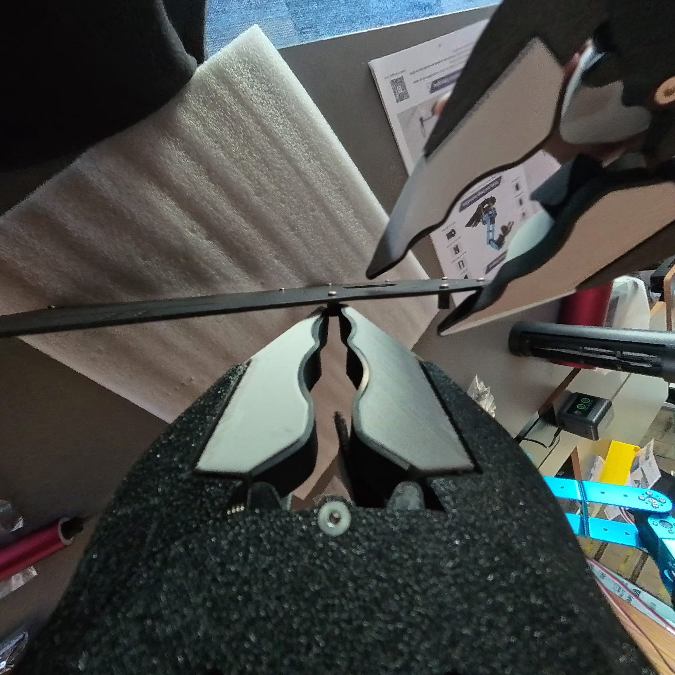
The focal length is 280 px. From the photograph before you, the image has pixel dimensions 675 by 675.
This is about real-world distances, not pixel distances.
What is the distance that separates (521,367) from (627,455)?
1.707m

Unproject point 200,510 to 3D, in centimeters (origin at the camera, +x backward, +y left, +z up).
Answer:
(-5.6, 2.7, -3.4)

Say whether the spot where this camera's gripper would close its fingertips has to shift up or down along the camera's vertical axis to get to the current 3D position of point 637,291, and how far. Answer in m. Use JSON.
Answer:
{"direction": "up", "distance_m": 0.066}

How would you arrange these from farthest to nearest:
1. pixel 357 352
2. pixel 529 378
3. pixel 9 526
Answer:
pixel 529 378 → pixel 9 526 → pixel 357 352

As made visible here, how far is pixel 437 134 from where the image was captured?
103 millimetres

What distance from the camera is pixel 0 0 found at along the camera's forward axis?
0.114m

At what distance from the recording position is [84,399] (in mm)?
199

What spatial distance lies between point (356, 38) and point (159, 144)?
0.213 metres

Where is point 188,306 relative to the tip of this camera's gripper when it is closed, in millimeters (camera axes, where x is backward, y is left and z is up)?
(-8, 83, 2)

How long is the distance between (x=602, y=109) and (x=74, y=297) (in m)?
0.286

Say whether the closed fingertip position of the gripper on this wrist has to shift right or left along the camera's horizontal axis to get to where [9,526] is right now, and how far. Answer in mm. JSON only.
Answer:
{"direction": "left", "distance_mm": 216}

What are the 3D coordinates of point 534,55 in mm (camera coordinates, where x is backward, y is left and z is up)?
(-83, -58, 83)

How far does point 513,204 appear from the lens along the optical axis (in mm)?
400

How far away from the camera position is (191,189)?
21.2 centimetres

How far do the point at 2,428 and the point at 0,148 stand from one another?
0.168 metres

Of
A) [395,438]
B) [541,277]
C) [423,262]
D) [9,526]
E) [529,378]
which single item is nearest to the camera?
[395,438]

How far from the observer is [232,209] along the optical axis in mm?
226

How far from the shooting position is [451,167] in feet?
0.351

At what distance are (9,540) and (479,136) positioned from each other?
13.74 inches

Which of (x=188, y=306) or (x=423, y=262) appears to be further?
(x=423, y=262)

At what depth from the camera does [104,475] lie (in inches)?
8.25

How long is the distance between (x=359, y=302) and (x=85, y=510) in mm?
277

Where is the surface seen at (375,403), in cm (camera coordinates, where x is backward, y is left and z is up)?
(-8.0, -1.1, -1.9)

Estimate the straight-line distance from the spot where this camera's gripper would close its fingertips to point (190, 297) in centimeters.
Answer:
13.1

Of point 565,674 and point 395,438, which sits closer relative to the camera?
point 565,674

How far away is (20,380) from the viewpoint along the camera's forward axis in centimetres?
18.2

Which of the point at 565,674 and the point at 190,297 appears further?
the point at 190,297
